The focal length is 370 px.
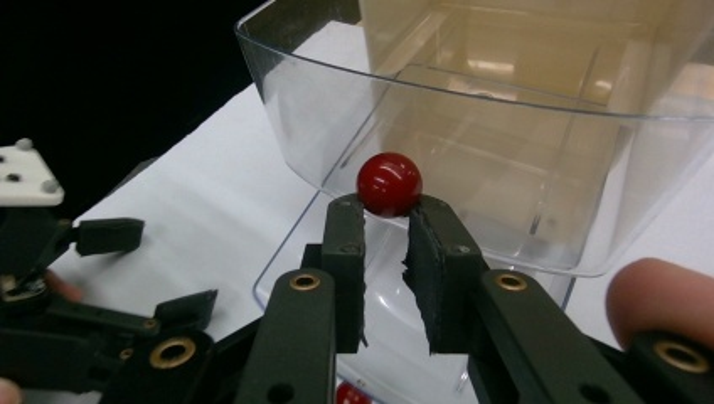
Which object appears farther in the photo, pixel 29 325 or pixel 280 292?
pixel 29 325

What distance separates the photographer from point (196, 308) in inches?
7.96

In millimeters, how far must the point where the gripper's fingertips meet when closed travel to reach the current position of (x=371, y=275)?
128

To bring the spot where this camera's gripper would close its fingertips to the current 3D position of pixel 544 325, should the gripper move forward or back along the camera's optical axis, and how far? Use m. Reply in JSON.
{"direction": "back", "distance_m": 0.054}

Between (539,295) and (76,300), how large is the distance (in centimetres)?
26.8

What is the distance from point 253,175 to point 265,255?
3.22 inches

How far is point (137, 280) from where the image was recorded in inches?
10.08

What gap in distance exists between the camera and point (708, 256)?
210mm

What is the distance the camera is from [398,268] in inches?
9.20

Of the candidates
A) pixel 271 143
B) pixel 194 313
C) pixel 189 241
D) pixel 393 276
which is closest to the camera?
pixel 194 313

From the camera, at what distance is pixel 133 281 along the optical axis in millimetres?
255

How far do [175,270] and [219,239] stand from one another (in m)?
0.036

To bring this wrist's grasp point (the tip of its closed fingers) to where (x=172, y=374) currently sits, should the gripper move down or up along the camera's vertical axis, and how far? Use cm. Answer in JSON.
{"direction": "down", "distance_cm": 1.9}

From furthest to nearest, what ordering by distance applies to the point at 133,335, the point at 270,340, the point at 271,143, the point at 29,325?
the point at 271,143
the point at 133,335
the point at 29,325
the point at 270,340

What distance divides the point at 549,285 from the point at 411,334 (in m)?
0.086

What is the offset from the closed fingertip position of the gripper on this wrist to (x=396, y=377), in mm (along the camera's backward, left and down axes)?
(-81, -12, 87)

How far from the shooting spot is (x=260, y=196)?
0.954 feet

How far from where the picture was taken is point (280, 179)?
300 mm

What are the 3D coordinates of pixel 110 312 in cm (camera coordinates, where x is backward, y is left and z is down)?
(-17.9, 12.1, 5.5)

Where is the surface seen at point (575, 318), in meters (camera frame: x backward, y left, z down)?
(-0.199, -0.120, 0.064)

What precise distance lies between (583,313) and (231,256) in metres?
0.222

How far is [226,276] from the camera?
0.813ft

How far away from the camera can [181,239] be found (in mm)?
273

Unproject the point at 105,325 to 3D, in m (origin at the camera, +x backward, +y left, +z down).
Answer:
(-0.172, 0.119, 0.059)

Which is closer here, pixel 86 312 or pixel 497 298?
pixel 497 298

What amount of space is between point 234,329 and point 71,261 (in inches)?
6.06

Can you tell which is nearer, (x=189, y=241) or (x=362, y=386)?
(x=362, y=386)
